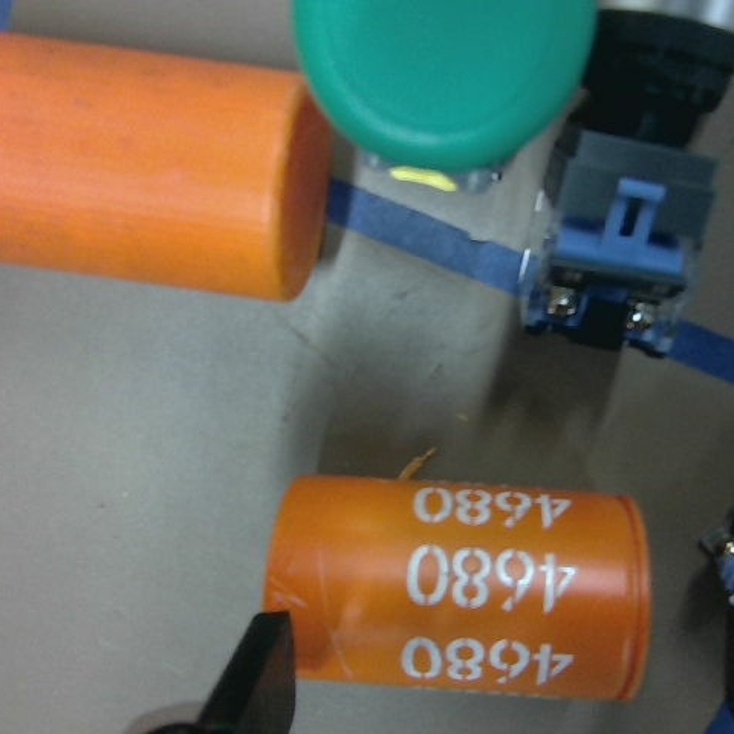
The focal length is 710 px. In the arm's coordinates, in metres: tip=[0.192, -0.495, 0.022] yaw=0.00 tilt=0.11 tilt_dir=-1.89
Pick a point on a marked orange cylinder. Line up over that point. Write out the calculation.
Marked orange cylinder: at (459, 589)
Spot straight below the gripper: (502, 624)
Error right in the picture ≈ -0.009 m
Error up in the picture ≈ 0.018 m
Picture right, in the arm's axes = (cos(yaw), sin(yaw)) = (cos(0.00), sin(0.00)) = (1.000, 0.000)
Picture up, in the arm's axes = (-sin(yaw), cos(yaw)) = (0.000, 1.000)
Move = error right × picture right + error up × picture up = -0.009 × (1.000, 0.000) + 0.018 × (0.000, 1.000) = (-0.009, 0.018) m
Target = tip + move = (0.192, -0.495) + (-0.009, 0.018) = (0.183, -0.477) m
Length of the move = √((-0.009)² + 0.018²) = 0.02012 m
Lined up before the move (within 0.02 m)? 0.02012 ≥ 0.02, so no
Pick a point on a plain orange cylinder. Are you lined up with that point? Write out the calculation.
Plain orange cylinder: at (123, 159)
Spot straight below the gripper: (502, 624)
Error right in the picture ≈ -0.068 m
Error up in the picture ≈ 0.101 m
Picture right, in the arm's axes = (cos(yaw), sin(yaw)) = (cos(0.00), sin(0.00)) = (1.000, 0.000)
Picture up, in the arm's axes = (-sin(yaw), cos(yaw)) = (0.000, 1.000)
Move = error right × picture right + error up × picture up = -0.068 × (1.000, 0.000) + 0.101 × (0.000, 1.000) = (-0.068, 0.101) m
Target = tip + move = (0.192, -0.495) + (-0.068, 0.101) = (0.124, -0.394) m
Length of the move = √((-0.068)² + 0.101²) = 0.122 m
Lined up (within 0.02 m)? 0.122 ≥ 0.02, so no
